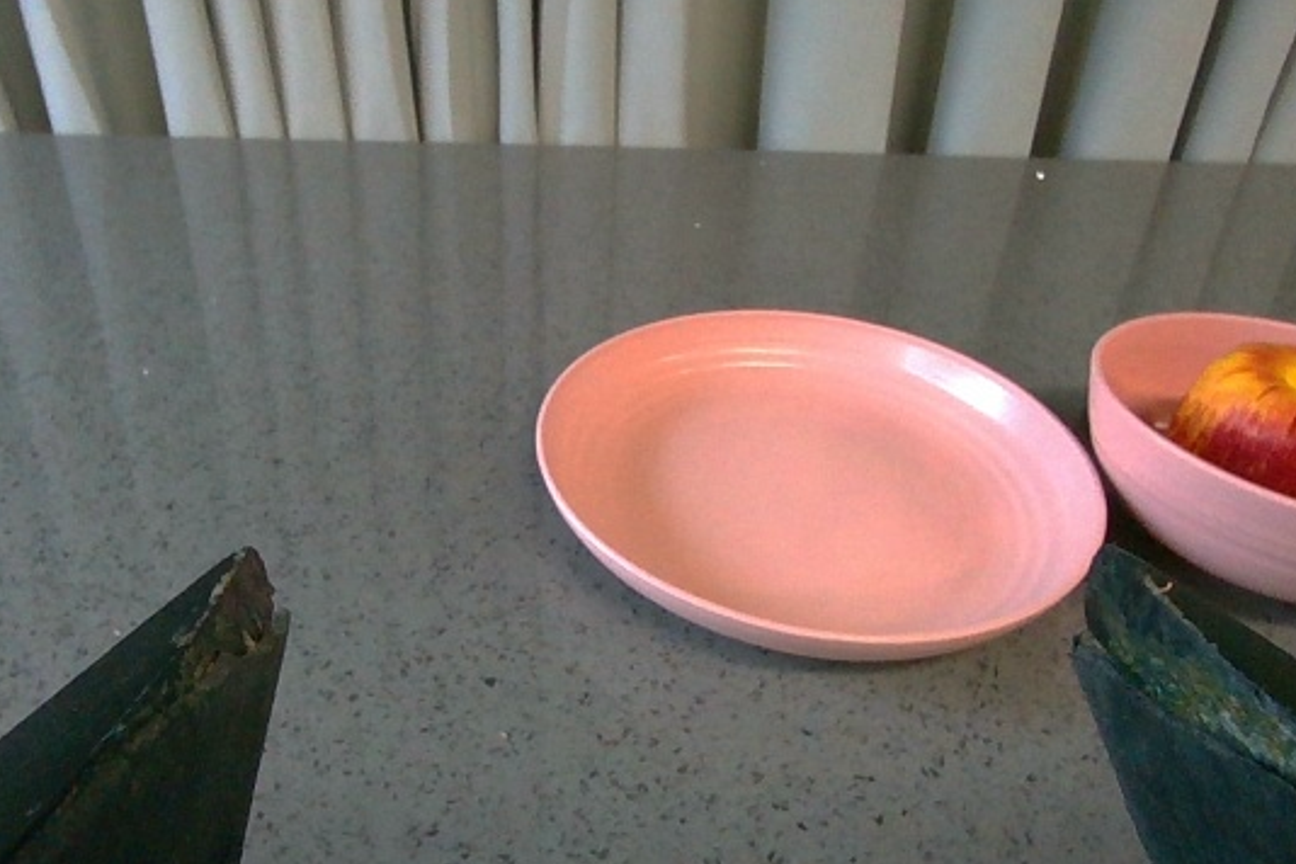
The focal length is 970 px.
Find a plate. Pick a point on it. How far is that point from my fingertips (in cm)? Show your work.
Where the fingertips would meet: at (659, 562), depth ≈ 10.2 cm
Plate: at (831, 489), depth ≈ 35.9 cm
Ahead = object depth − fingertip depth = 35.9 − 10.2 = 25.7 cm
Right of the fingertips ≈ 8.6 cm
Down from the fingertips ≈ 2.7 cm
Distance = √(ahead² + right² + down²) = √(25.7² + 8.6² + 2.7²) = 27.2 cm
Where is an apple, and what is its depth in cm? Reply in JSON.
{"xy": [1268, 411], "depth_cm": 30.8}
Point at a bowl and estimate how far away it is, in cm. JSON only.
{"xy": [1263, 540], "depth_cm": 28.1}
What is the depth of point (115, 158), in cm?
69.6
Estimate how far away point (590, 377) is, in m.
0.38
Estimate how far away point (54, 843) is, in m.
0.06
